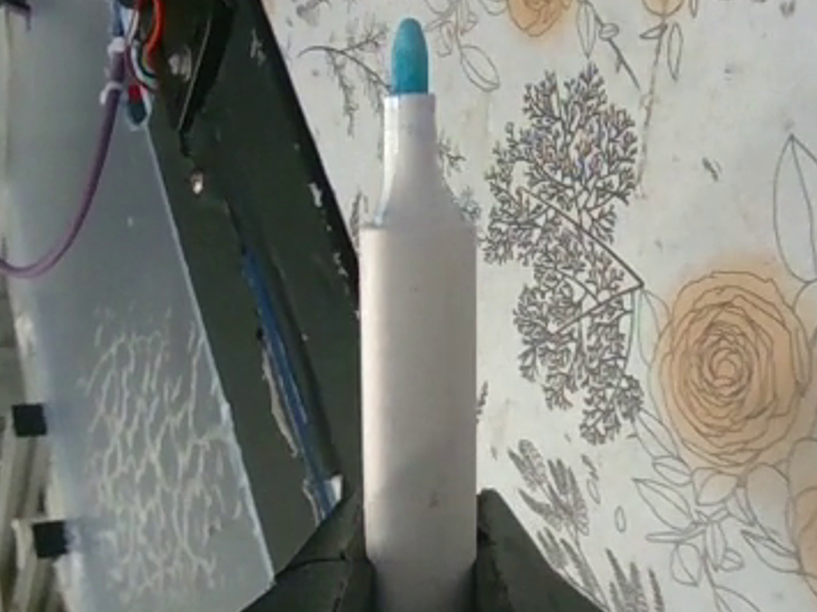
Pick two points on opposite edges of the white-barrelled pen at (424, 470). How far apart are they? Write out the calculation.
Real span ≈ 1.2 cm
Edges: (361, 471), (474, 470)
Span in pixels = √((474 − 361)² + (471 − 470)²) = 113 px
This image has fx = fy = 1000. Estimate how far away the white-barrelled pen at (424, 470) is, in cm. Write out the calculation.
Distance from the camera = focal length × real span ÷ span in pixels = 1000 × 1.2 ÷ 113 = 10.6 cm
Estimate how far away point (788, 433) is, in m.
0.180
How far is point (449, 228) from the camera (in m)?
0.104
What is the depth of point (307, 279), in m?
0.354
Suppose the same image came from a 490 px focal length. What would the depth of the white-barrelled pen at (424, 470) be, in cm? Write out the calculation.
Distance from the camera = focal length × real span ÷ span in pixels = 490 × 1.2 ÷ 113 = 5.2 cm
